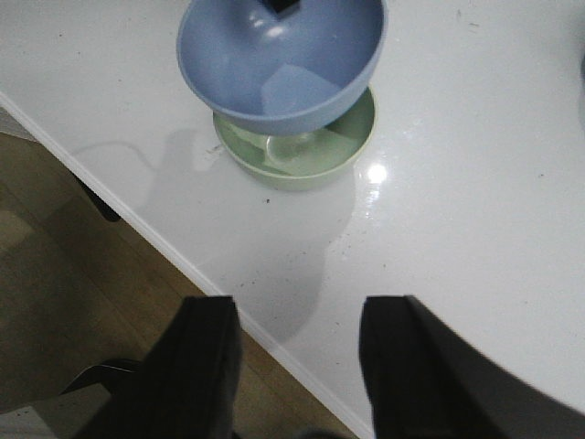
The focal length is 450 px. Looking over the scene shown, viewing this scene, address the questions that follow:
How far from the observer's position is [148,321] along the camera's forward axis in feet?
3.492

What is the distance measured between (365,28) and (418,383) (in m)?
0.285

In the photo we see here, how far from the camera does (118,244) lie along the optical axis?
3.777ft

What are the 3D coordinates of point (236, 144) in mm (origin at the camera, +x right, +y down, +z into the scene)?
(-45, -54, 378)

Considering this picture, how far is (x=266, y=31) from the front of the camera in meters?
0.360

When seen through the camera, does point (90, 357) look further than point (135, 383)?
Yes

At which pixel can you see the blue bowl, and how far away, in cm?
[283,65], 36.7 cm

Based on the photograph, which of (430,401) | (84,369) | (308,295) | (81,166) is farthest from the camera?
(84,369)

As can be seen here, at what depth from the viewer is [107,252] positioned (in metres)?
1.143

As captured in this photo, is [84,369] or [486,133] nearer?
[486,133]

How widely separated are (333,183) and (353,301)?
0.107 meters

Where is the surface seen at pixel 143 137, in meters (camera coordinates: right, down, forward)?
(-0.137, -0.067, 0.426)

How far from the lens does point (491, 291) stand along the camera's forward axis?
35.4 centimetres

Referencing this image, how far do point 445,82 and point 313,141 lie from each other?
0.153 m

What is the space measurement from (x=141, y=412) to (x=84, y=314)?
1123mm

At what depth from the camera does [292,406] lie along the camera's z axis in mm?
961

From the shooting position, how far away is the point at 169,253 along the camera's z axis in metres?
0.375

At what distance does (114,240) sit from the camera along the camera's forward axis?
3.795 feet

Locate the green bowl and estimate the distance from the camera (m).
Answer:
[301,156], 0.406 m
